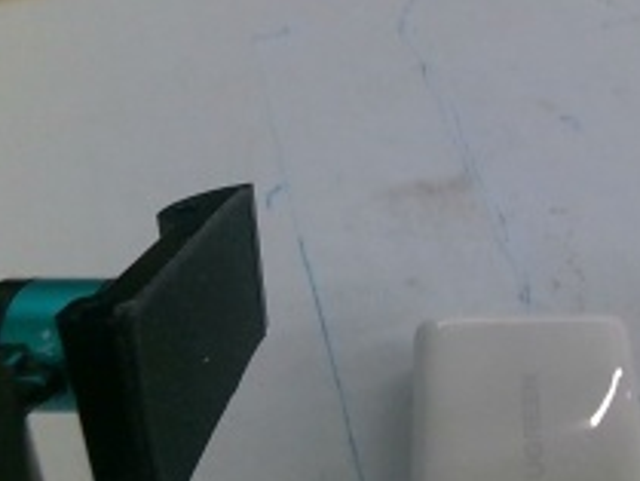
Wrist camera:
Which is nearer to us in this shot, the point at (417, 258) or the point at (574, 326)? point at (574, 326)
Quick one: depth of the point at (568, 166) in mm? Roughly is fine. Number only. 192
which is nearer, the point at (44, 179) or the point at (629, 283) point at (629, 283)
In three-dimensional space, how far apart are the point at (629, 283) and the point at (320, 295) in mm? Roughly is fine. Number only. 84
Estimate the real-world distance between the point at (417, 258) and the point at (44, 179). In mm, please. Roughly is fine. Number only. 117
